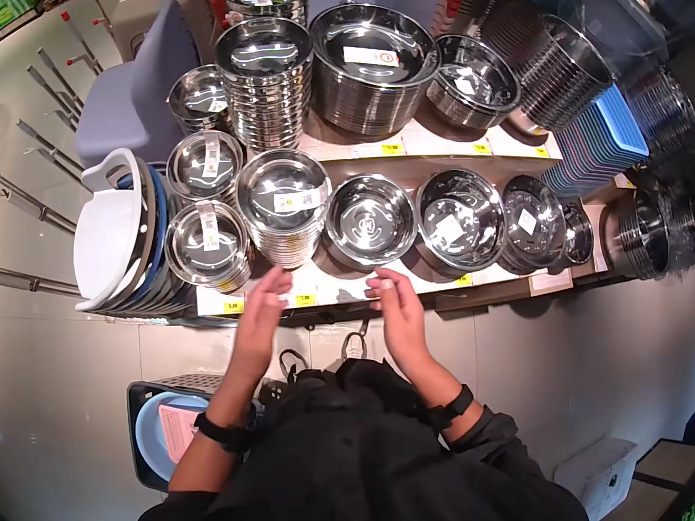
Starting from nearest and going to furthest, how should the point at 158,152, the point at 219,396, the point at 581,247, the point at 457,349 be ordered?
the point at 219,396 < the point at 158,152 < the point at 581,247 < the point at 457,349

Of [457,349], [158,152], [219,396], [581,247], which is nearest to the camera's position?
[219,396]

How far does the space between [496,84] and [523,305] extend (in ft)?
4.206

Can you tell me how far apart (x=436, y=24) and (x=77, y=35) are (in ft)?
3.978

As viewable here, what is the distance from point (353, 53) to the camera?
0.394 meters

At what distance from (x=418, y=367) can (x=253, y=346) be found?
209 mm

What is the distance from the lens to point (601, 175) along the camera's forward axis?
1.834 ft

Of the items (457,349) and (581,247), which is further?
(457,349)

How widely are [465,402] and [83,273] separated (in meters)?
0.861

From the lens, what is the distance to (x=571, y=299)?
4.869 feet

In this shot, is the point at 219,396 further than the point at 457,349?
No

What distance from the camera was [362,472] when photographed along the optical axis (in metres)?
0.277

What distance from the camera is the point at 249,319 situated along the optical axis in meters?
0.358

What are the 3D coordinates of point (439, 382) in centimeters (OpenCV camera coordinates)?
(12.4, 15.8, 39.0)

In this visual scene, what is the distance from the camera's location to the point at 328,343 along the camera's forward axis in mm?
1332

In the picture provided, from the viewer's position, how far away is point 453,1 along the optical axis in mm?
744

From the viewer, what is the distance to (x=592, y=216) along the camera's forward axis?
742 millimetres

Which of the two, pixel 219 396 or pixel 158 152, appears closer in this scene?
pixel 219 396

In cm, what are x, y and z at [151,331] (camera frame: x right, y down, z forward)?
(-84.5, 31.6, 119.2)

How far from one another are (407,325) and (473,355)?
3.933 feet

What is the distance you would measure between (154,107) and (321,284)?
1.635 feet

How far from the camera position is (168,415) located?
77.2 centimetres

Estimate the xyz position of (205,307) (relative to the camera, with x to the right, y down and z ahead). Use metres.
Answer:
(-0.267, 0.089, 0.562)
